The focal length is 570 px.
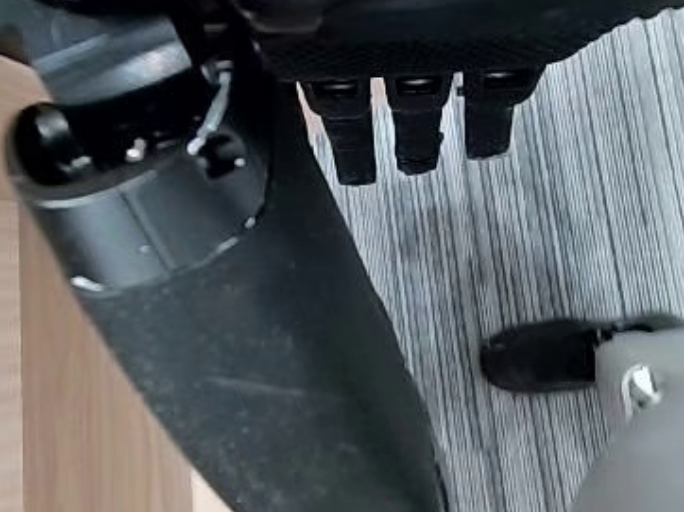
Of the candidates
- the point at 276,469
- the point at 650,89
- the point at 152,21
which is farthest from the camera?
the point at 650,89

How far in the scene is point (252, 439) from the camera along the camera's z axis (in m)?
0.089

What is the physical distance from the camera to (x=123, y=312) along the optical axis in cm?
7.4

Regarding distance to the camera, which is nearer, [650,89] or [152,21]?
[152,21]

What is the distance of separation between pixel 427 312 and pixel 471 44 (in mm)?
570

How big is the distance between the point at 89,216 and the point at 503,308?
1.851 feet

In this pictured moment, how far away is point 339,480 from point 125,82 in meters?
0.070

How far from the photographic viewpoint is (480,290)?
0.602 meters

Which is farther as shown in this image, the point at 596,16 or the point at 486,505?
the point at 486,505

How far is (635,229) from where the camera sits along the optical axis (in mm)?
543

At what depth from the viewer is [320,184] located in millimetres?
84

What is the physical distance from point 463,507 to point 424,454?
21.84 inches

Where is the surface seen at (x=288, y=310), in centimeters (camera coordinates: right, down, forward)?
(-0.7, 0.7, 7.9)

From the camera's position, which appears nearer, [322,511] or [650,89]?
[322,511]

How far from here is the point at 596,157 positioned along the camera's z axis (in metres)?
0.556

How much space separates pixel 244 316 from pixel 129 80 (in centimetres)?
3.3

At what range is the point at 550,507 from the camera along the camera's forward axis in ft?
1.904

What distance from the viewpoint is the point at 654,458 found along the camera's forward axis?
0.205 m

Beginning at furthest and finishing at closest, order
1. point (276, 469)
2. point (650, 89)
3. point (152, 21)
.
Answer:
point (650, 89) → point (276, 469) → point (152, 21)

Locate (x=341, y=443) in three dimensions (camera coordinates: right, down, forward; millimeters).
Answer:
(0, 30, 94)

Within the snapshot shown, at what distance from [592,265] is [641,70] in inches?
7.78

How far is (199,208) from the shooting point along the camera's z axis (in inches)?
2.68

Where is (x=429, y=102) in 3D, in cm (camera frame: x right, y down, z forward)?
(1.6, -2.8, 10.2)
